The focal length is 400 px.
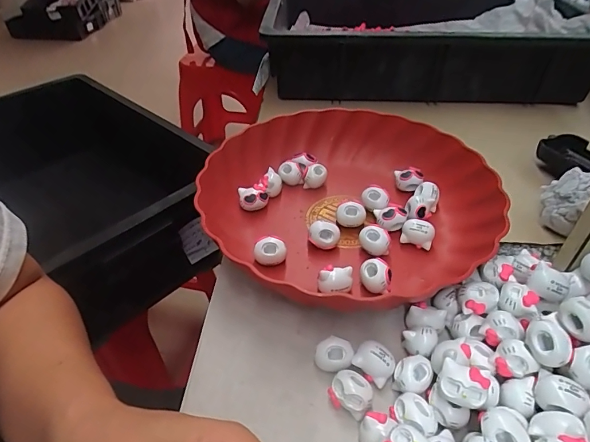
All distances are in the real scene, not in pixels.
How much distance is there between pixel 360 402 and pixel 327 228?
0.454 feet

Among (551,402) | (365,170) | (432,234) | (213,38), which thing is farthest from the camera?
(213,38)

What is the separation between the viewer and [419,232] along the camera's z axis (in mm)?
325

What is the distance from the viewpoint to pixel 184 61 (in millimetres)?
1405

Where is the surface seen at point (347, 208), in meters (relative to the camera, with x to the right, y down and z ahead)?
(0.045, -0.011, 0.342)

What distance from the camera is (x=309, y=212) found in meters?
0.369

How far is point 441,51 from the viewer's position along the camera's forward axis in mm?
458

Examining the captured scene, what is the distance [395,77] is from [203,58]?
3.294 ft

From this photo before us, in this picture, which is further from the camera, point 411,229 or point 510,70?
point 510,70

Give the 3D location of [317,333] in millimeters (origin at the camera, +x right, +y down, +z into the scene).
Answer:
(15, 79, 280)

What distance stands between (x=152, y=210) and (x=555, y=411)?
0.451 meters

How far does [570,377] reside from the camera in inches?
8.67

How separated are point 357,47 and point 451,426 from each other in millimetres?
415

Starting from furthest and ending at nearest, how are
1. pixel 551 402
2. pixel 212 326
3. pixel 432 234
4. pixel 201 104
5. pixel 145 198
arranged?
pixel 201 104, pixel 145 198, pixel 432 234, pixel 212 326, pixel 551 402

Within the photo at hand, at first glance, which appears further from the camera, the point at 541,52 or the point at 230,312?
the point at 541,52

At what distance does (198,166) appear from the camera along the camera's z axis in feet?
2.103

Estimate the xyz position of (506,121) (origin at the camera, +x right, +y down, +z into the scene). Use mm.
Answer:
(297, -140, 560)

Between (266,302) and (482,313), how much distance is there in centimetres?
14.9

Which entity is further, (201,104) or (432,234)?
(201,104)

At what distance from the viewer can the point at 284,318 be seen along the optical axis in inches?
11.29

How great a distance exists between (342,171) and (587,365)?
275 millimetres

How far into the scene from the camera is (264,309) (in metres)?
0.294

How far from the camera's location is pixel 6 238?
27.5cm
